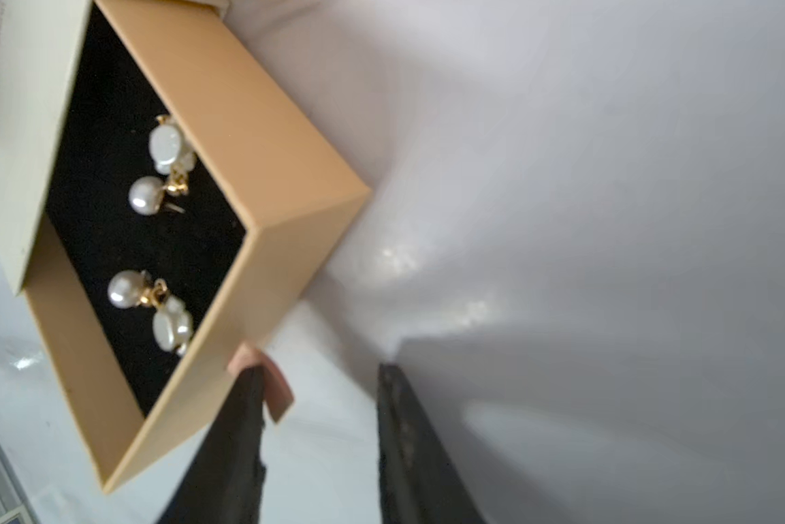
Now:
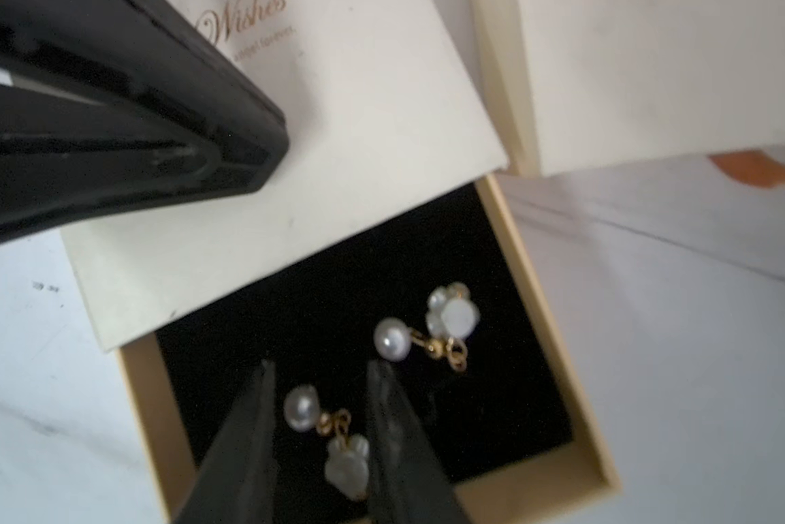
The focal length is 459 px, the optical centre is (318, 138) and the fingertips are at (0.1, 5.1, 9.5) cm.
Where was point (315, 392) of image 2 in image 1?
[137, 275]
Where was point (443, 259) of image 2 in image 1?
[129, 100]
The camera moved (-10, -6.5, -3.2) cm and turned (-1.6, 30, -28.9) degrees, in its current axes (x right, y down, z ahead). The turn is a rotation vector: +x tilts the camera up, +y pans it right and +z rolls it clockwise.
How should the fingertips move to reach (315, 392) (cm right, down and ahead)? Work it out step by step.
Match in image 1: (137, 275)
Lens distortion: small
With the camera's turn undone = (137, 275) rotated by (1.6, -30, 28.9) degrees = (-325, 89)
Parallax in x = -325 - 315 = -640 px
Pixels from centre = -325 - 318 = -643 px
Depth = (focal length · move right - pixels from centre · move ahead) / parallax = (459 · (-10) - (-643) · (-3.2)) / (-640) = (-4590 - 2057.6) / (-640) = -6647.6 / (-640) = 10.4 cm
Right of the camera ≈ -0.1 cm
Down from the camera ≈ 5.4 cm
From the fingertips = (right, down, depth) - fingertips = (-0.1, 5.4, 10.4) - (0.1, 5.1, 9.5) = (-0.2, 0.3, 0.9) cm
Would closing now pinch that exact spot? maybe
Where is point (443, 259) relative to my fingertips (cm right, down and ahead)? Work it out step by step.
Match in image 1: (129, 100)
Lens distortion: small
With the camera's turn undone = (129, 100) rotated by (1.6, -30, 28.9) degrees = (-184, -141)
Parallax in x = -184 - 443 = -627 px
Pixels from centre = -184 - 318 = -502 px
Depth = (focal length · move right - pixels from centre · move ahead) / parallax = (459 · (-10) - (-502) · (-3.2)) / (-627) = (-4590 - 1606.4) / (-627) = -6196.4 / (-627) = 9.9 cm
Right of the camera ≈ 2.7 cm
Down from the camera ≈ 2.4 cm
From the fingertips = (right, down, depth) - fingertips = (2.7, 2.4, 9.9) - (0.1, 5.1, 9.5) = (2.6, -2.7, 0.4) cm
Would closing now pinch that exact spot? no
